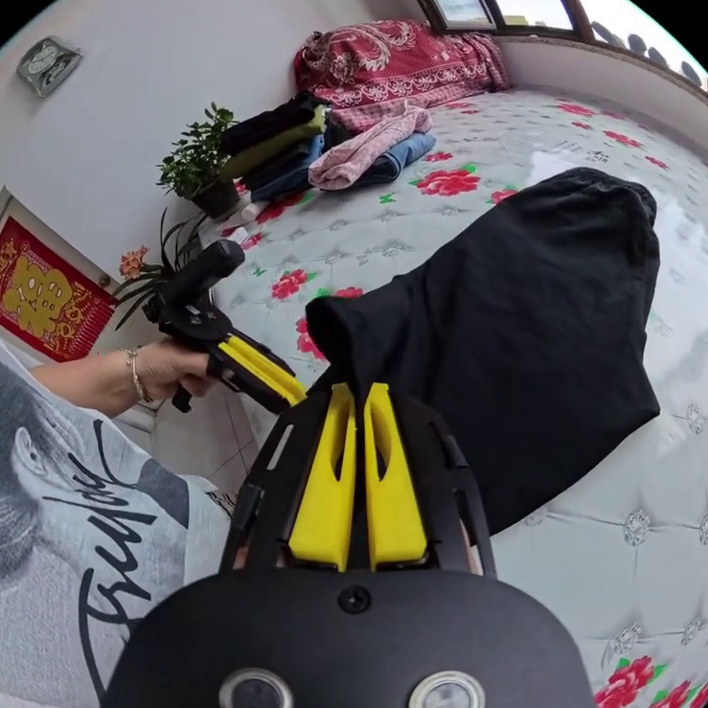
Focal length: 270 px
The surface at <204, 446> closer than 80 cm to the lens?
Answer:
no
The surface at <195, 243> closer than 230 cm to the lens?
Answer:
yes
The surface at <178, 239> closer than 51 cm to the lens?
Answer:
no
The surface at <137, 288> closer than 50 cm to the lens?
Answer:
no
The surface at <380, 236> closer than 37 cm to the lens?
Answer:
no
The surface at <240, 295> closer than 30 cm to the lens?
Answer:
no
